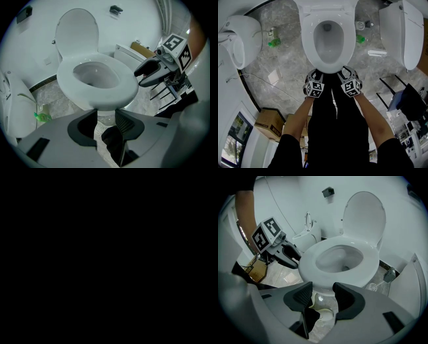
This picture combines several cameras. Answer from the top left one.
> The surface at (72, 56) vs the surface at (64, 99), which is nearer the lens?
surface at (72, 56)
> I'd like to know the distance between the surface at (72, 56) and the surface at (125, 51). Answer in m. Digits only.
0.700
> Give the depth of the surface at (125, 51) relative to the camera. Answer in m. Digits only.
0.627
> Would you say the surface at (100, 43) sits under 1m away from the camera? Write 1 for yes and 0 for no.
1
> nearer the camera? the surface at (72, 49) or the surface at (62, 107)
surface at (72, 49)
